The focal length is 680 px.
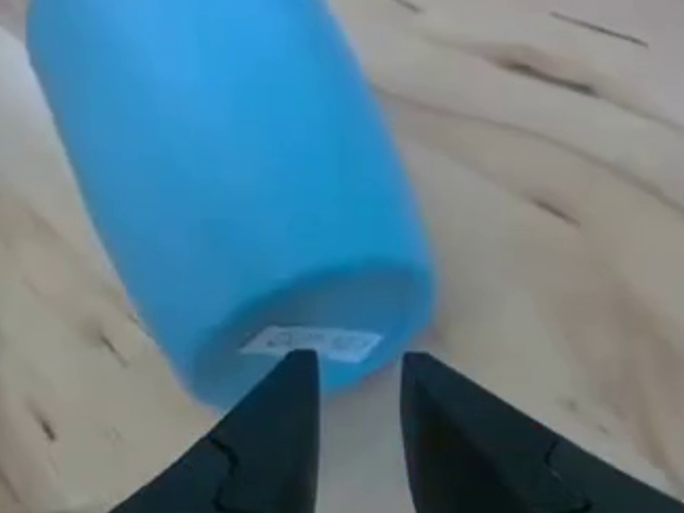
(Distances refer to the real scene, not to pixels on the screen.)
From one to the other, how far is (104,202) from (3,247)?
4.29 inches

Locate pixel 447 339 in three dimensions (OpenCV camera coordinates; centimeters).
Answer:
(2.2, 1.8, 15.0)

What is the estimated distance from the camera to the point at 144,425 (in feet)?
0.53

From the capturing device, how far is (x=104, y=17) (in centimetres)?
12.4

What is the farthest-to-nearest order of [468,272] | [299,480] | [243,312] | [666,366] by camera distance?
[468,272], [666,366], [243,312], [299,480]

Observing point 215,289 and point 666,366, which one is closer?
point 215,289

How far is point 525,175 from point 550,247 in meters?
0.02

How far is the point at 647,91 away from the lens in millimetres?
168

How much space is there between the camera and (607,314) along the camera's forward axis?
143 mm

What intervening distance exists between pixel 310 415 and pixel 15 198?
0.18m

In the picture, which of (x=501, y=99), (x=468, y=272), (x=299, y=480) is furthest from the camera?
(x=501, y=99)

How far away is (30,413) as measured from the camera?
0.17 m

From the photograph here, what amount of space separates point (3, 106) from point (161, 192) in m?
0.18

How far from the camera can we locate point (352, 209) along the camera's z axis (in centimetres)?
11.1

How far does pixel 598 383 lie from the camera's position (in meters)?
0.14

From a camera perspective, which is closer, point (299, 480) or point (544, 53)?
point (299, 480)

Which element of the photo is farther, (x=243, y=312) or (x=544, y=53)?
(x=544, y=53)

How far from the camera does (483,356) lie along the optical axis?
0.477 ft

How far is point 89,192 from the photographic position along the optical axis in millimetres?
126

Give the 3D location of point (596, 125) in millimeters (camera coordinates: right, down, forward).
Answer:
(61, -31, 168)

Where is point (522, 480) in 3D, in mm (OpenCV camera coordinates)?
(17, 22, 67)

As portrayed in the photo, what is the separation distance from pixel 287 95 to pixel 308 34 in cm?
1.8
